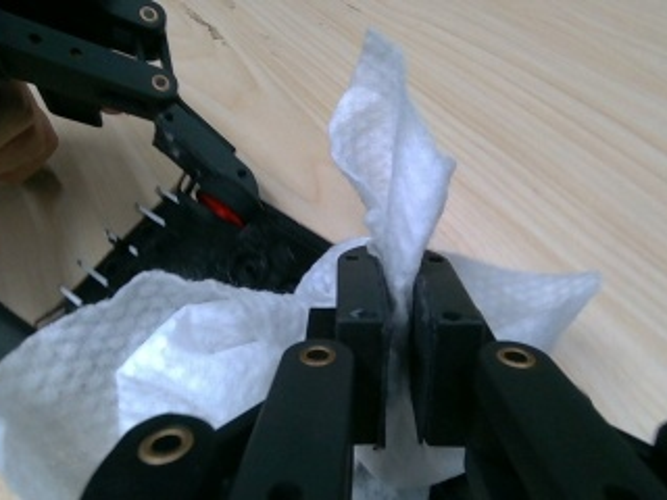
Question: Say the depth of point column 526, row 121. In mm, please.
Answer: I'd say 204 mm.

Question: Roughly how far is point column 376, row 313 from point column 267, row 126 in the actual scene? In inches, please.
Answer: Approximately 6.5 in.

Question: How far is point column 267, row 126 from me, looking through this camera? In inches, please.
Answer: I'd say 8.6 in.

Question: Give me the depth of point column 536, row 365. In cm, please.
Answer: 6.4 cm or so.

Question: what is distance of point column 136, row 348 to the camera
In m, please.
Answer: Estimated at 0.100 m.

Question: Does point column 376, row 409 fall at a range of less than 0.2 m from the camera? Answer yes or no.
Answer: Yes

